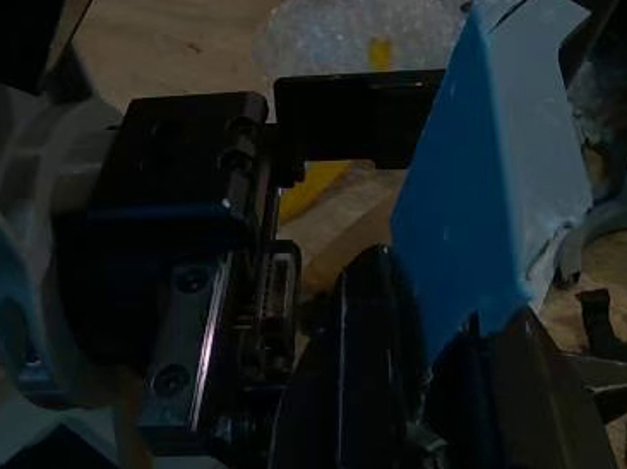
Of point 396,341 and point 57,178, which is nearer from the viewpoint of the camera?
point 396,341

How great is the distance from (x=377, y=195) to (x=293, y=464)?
0.232 meters

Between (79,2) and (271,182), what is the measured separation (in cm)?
6.8

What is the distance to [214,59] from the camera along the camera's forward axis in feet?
1.475

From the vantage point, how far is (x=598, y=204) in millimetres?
267

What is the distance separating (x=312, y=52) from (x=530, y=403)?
267 millimetres

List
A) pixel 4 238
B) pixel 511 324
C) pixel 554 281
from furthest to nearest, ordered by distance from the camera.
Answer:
pixel 554 281
pixel 4 238
pixel 511 324

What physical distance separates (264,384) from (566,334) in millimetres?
144

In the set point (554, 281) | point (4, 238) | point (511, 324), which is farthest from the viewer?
point (554, 281)

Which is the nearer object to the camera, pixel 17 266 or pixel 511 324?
pixel 511 324

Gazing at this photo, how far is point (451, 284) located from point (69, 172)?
0.088m

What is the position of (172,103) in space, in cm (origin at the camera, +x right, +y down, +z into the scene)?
(-3.0, -2.8, 14.9)

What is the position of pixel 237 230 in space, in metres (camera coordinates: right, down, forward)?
(-0.014, -0.001, 0.127)

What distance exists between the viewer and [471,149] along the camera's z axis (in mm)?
72

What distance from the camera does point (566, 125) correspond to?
69 mm

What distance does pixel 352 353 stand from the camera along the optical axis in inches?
3.11

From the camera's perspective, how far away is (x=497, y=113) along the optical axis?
68mm

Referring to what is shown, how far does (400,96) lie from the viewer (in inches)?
5.98

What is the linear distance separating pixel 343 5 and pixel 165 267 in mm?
223

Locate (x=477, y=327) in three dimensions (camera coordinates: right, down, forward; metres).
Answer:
(0.016, 0.009, 0.070)

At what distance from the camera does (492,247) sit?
6.6 cm

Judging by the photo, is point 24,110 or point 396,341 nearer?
point 396,341

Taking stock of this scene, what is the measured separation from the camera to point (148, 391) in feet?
0.371
